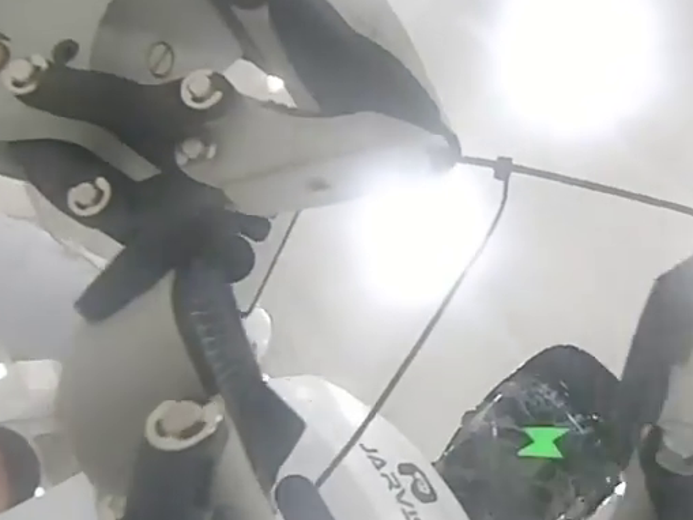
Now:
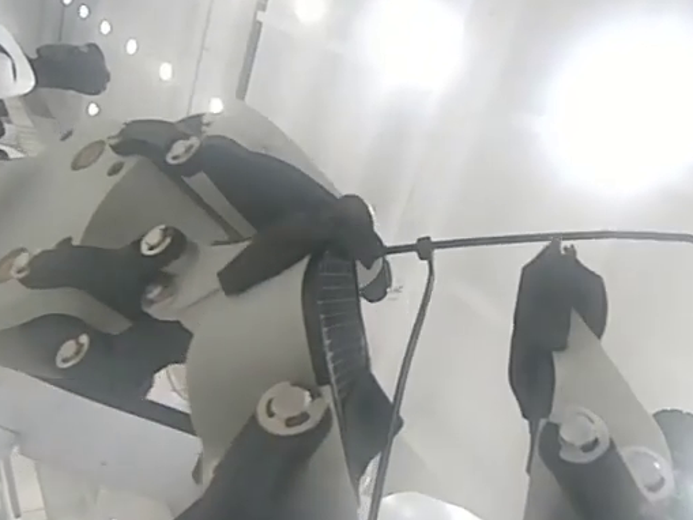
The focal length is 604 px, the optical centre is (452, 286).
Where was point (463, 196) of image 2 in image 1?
hidden
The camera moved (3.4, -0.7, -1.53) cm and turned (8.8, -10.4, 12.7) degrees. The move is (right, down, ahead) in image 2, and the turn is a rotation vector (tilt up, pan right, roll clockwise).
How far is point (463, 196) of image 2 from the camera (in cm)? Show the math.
Same point in image 1: hidden, so can't triangulate
Estimated depth ≈ 337.5 cm
